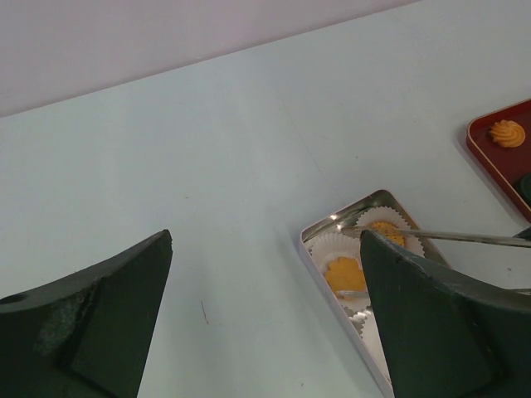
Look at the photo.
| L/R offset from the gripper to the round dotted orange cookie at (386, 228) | 13.5 centimetres to the right |
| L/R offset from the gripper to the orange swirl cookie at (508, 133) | 31.0 centimetres to the right |
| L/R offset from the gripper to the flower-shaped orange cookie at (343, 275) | 8.2 centimetres to the right |
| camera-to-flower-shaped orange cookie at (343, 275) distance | 34.4 centimetres |
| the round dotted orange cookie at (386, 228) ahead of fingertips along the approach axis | 12.6 centimetres |
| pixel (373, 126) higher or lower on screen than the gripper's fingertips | higher |
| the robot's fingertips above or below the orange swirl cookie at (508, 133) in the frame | below |
